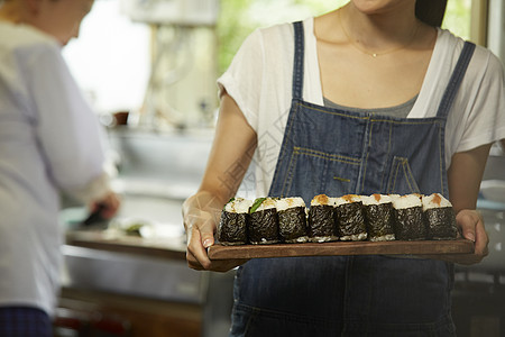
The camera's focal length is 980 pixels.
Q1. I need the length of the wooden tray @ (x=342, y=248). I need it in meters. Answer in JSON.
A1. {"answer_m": 0.4}

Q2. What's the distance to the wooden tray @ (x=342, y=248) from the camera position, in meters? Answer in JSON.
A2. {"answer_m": 1.6}

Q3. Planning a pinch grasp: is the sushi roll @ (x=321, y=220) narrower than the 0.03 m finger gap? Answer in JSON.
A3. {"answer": false}

